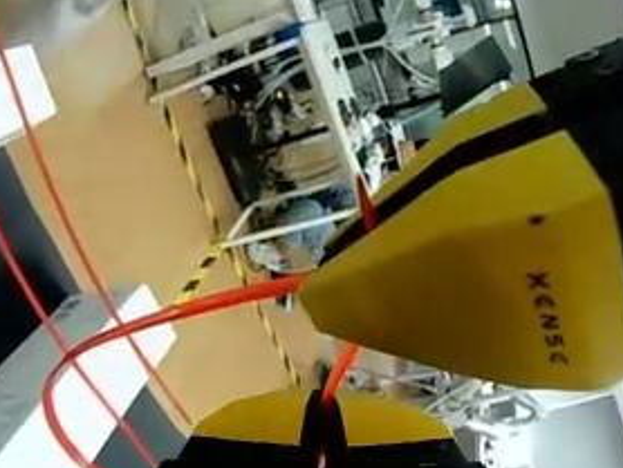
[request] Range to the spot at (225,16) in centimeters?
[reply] 281 centimeters
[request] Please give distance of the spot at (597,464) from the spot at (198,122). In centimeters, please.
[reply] 544 centimeters
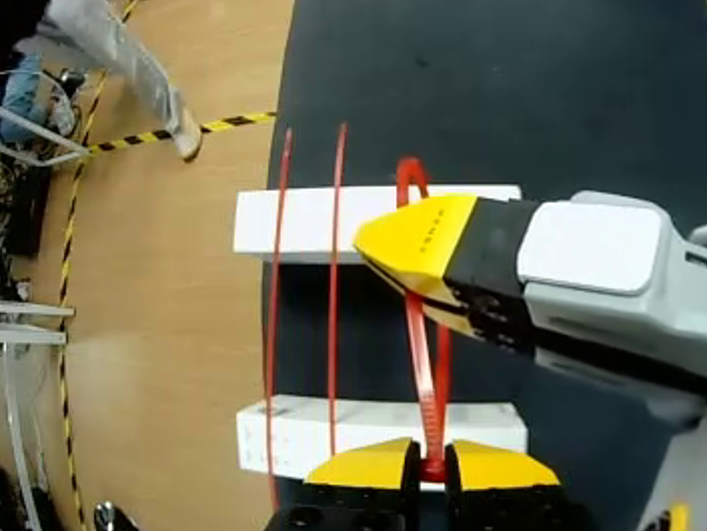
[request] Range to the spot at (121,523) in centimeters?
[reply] 145 centimeters
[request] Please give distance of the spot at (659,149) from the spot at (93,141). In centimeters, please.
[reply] 215 centimeters
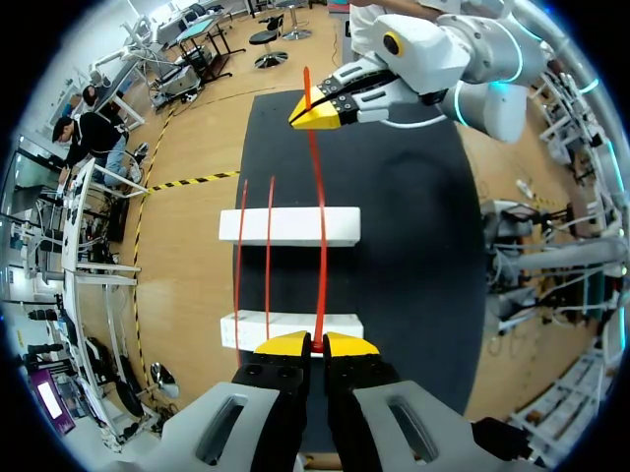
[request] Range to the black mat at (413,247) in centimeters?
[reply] 47 centimeters
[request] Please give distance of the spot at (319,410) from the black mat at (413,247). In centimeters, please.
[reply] 50 centimeters
